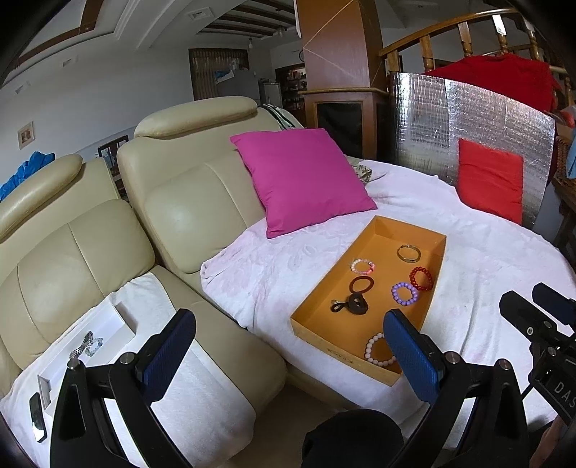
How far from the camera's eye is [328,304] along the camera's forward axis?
0.41 meters

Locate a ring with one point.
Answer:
[352, 289]

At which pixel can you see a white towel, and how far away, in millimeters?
(202,395), 285 millimeters

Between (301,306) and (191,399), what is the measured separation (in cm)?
25.2

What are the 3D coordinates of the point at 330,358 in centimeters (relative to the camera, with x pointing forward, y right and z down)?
(35.1, 7.6, 19.8)

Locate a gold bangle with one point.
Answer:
[408, 253]

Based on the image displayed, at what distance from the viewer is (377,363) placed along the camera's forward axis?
0.970ft

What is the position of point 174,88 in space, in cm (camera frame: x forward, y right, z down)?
(298.8, -215.1, -302.8)

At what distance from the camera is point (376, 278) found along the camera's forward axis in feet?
1.45

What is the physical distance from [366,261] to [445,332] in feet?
0.80

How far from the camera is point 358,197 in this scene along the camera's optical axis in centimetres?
69.2

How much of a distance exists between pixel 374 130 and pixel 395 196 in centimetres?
43.0

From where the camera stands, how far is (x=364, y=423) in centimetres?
18.8

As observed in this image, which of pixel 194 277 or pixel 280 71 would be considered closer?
pixel 194 277

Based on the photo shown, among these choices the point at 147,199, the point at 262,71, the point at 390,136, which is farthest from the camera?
the point at 262,71

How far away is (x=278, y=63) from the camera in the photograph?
4047 millimetres

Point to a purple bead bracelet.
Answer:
(405, 294)

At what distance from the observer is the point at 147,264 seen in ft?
2.00

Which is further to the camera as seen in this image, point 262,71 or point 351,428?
point 262,71

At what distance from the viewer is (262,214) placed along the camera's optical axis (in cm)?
69.0

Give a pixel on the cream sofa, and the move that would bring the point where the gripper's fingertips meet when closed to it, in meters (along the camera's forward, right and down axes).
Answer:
(187, 202), offset (0.453, -0.290, -0.164)

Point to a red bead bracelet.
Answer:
(420, 278)

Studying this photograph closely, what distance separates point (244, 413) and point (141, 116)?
4425 millimetres
